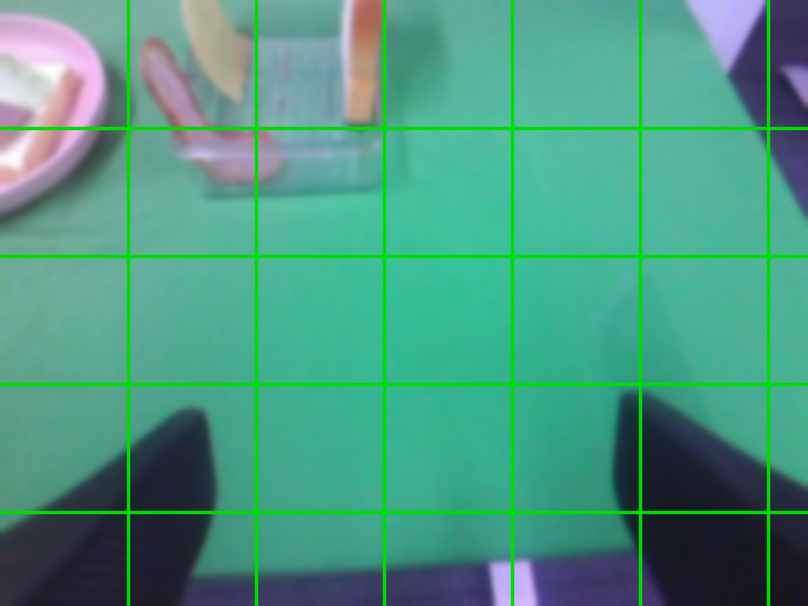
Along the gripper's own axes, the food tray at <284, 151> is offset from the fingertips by 69 mm left, 6 mm up and 300 mm forward.
